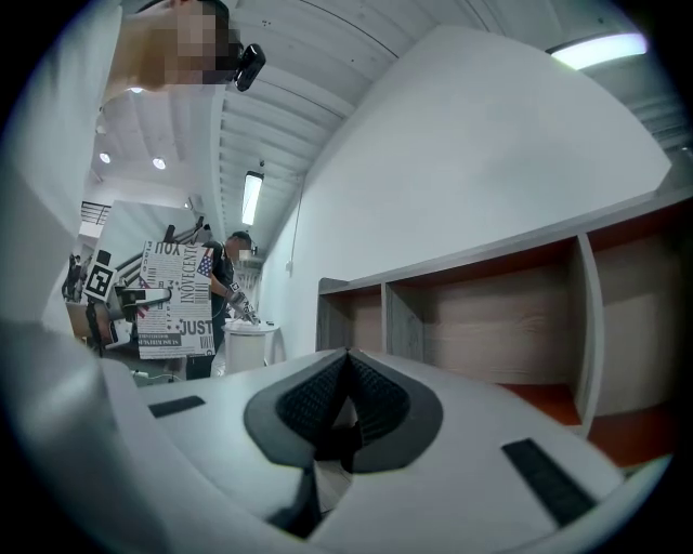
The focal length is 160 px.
Seen from the camera, the spot at (309, 180) lies at a depth of 172.5 centimetres.
In camera coordinates, the spot at (246, 139) has a depth of 137.1 centimetres.
The distance separating the spot at (246, 139) and the spot at (309, 180) is roughly 91.2 centimetres.
Looking through the camera, the spot at (368, 238) is about 62.9 centimetres away.
Straight-line distance, the spot at (296, 317) to the spot at (344, 234): 80.7 centimetres.
Comparing how far the spot at (446, 214) and the spot at (344, 234) are from the camera, the nearer is the spot at (446, 214).
